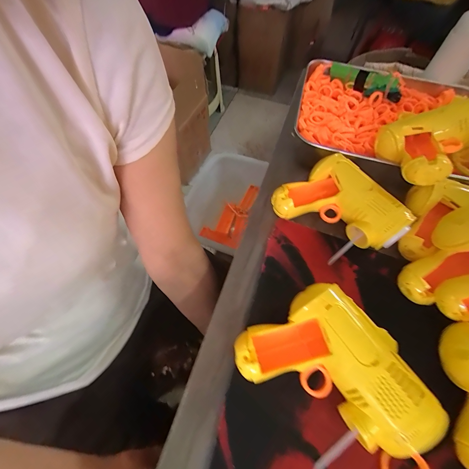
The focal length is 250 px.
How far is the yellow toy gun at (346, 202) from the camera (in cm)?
30.8
